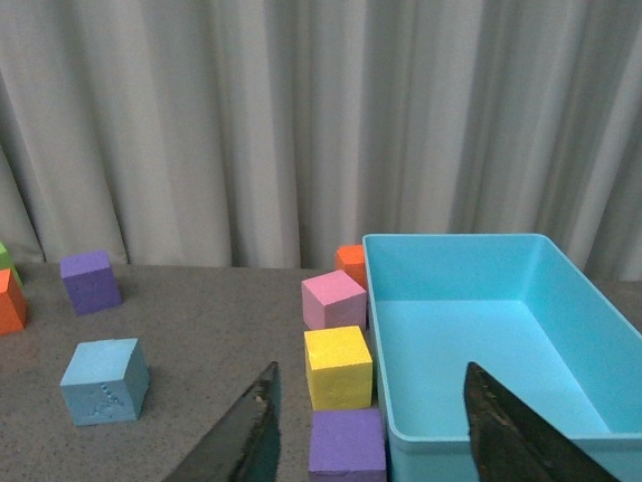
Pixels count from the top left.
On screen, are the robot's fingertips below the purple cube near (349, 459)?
No

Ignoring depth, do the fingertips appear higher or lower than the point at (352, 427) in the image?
Higher

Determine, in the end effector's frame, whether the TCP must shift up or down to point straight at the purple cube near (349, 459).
Down

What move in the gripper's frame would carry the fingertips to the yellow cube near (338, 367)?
Right: 2 mm; down: 219 mm; forward: 246 mm

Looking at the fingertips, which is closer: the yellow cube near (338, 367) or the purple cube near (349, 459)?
The purple cube

